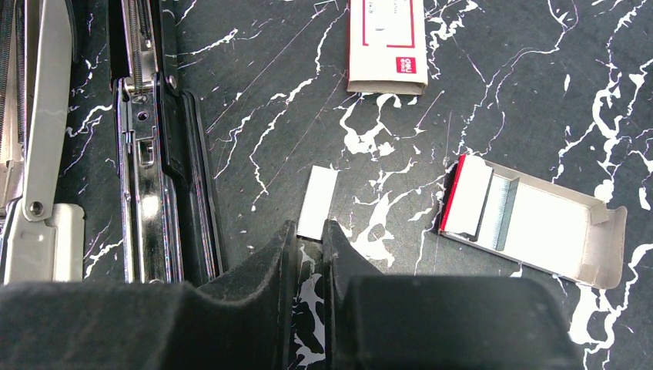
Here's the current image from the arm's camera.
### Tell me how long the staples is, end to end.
1.3 in.

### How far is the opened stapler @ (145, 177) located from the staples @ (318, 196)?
2.9 in.

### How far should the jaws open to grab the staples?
0.5 in.

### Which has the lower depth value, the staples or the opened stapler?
The opened stapler.

